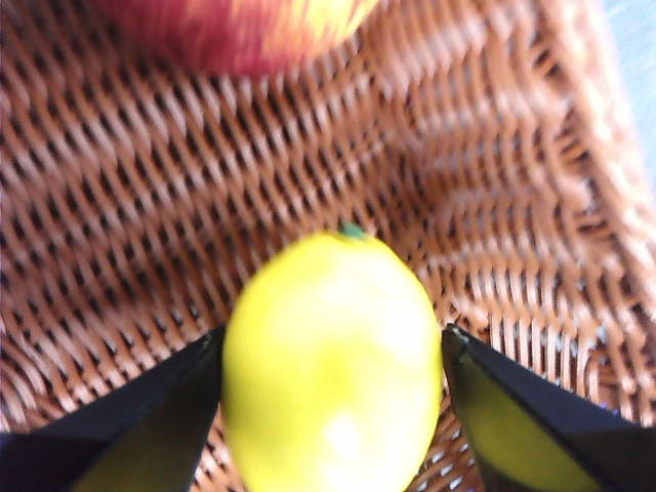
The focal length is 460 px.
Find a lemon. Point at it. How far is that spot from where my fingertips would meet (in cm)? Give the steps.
Where the fingertips would meet: pixel (335, 340), depth ≈ 13.3 cm
Lemon: pixel (333, 363), depth ≈ 10.5 cm
Forward = object depth - fingertip depth = 10.5 - 13.3 = -2.8 cm
Right of the fingertips ≈ 0.0 cm
Down from the fingertips ≈ 0.0 cm
Distance = √(forward² + right² + down²) = √((-2.8)² + 0.0² + 0.0²) = 2.8 cm
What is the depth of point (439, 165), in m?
0.145
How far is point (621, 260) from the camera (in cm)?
12.0
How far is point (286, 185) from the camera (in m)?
0.147
